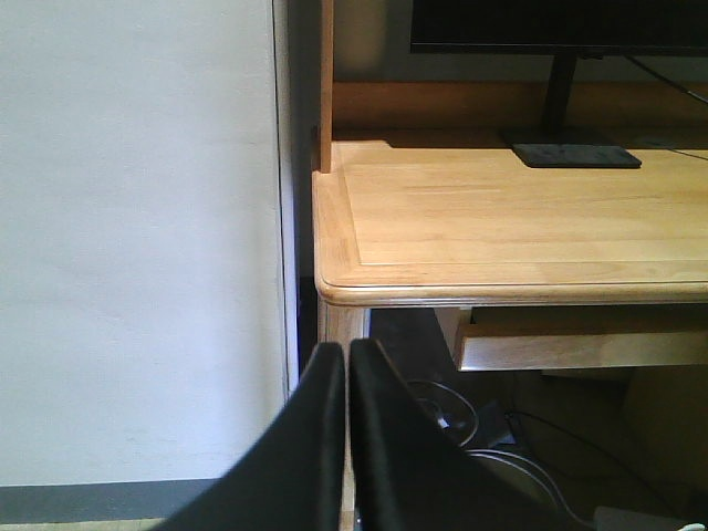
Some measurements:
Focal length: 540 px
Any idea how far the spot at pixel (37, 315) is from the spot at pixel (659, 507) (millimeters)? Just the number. 1239
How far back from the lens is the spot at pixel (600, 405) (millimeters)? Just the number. 1392
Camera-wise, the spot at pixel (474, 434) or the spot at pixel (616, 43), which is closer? spot at pixel (616, 43)
